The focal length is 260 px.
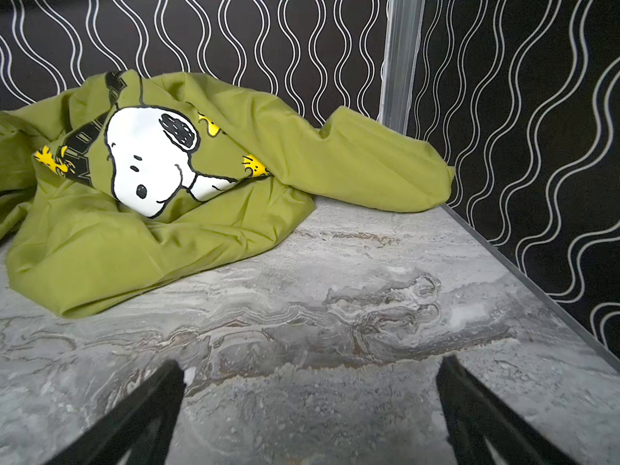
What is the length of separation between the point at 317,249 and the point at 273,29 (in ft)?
1.020

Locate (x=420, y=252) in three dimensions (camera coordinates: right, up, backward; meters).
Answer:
(0.114, -0.019, -0.269)

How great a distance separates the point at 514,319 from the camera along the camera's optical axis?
20.8 cm

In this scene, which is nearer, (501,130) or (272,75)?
(501,130)

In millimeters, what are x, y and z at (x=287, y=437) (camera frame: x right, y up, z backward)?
(-14, -119, -164)

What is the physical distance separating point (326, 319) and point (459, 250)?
0.154m

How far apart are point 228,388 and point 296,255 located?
129 millimetres

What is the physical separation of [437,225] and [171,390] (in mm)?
288

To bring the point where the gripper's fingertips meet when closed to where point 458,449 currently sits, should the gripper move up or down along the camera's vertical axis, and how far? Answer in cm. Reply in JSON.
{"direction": "down", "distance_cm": 1.7}

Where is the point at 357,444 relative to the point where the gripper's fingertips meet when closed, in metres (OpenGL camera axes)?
(0.030, -0.071, -0.064)

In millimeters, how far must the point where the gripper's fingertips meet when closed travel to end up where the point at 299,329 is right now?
123

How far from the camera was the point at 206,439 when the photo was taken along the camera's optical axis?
0.166 meters

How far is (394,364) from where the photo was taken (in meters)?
0.191

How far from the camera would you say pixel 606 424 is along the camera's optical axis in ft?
0.520

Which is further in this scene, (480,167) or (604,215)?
(480,167)

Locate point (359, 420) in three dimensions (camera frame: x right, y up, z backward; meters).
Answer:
(0.032, -0.112, -0.168)

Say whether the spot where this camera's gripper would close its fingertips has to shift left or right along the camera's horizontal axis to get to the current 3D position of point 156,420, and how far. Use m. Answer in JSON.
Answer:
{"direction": "left", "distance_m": 0.046}

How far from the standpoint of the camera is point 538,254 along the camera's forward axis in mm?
273

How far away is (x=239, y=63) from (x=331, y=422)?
42.8 centimetres

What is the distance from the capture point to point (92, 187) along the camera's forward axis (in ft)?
0.849

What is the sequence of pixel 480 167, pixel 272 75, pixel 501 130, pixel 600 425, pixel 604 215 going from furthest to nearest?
pixel 272 75, pixel 480 167, pixel 501 130, pixel 604 215, pixel 600 425

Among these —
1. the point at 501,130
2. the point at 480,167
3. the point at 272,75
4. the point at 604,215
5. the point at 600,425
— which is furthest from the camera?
the point at 272,75

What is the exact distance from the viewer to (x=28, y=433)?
17.4 centimetres

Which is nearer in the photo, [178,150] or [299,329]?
[299,329]

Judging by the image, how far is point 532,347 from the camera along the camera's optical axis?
192 millimetres

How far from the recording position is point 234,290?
248 millimetres

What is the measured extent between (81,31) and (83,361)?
37.5cm
